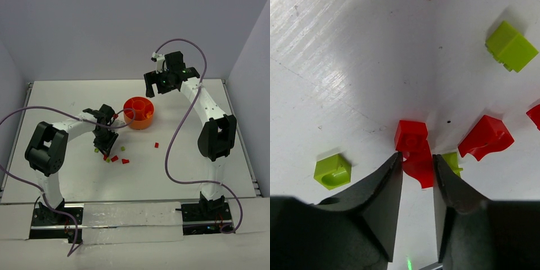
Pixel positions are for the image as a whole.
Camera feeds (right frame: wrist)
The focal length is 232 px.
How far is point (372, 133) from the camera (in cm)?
14.0
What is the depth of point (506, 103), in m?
0.143
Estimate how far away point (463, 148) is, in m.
0.158
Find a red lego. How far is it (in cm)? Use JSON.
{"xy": [414, 148], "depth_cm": 14.0}
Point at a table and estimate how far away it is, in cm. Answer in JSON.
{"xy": [327, 63], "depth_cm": 10.6}
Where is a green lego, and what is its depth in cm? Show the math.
Location: (511, 45)
Edge pixels: (493, 32), (526, 64)
Size in the image = √((526 - 493)² + (64 - 32)²) = 46 px
Real size ≈ 2.2 cm
Distance from the camera = focal length · real size / size in the image = 232 · 2.2 / 46 = 11.1 cm
